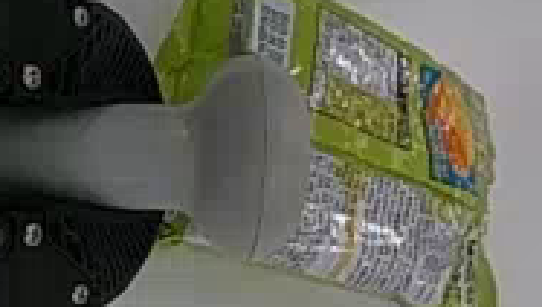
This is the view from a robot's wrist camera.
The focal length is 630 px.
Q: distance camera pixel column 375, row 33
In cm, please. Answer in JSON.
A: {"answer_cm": 33.3}
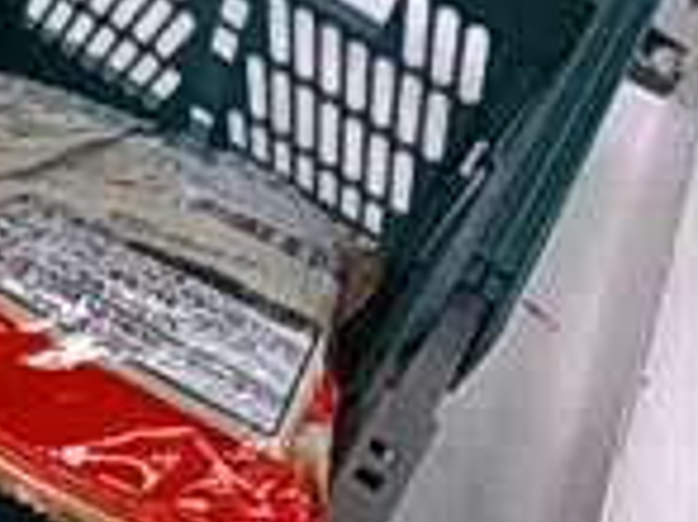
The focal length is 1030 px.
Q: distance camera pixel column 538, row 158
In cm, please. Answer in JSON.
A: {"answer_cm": 20.4}
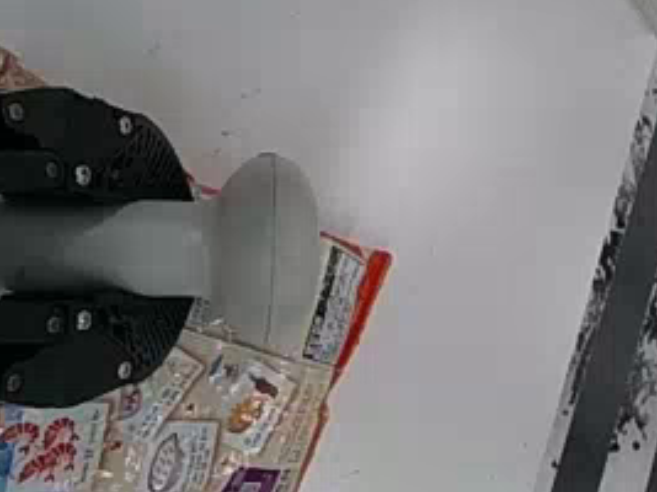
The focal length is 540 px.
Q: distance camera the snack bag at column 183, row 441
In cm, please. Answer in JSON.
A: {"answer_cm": 23.9}
